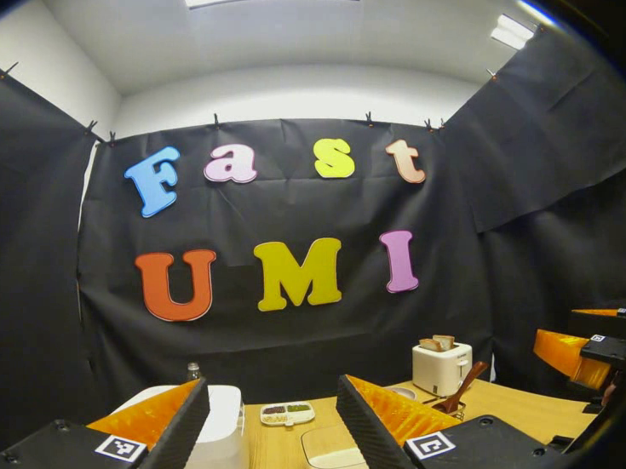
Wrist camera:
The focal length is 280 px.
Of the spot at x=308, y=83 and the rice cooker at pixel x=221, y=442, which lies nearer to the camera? The rice cooker at pixel x=221, y=442.
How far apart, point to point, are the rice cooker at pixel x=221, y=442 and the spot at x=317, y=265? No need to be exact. 31 in.
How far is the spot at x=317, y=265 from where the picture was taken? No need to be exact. 40 in.
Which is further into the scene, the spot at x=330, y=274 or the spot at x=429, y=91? The spot at x=429, y=91.
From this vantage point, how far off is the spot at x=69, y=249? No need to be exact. 29 in.
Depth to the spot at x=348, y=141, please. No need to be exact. 46 in.
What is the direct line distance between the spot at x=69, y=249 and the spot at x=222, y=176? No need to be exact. 28 in.
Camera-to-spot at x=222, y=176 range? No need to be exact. 41 in.
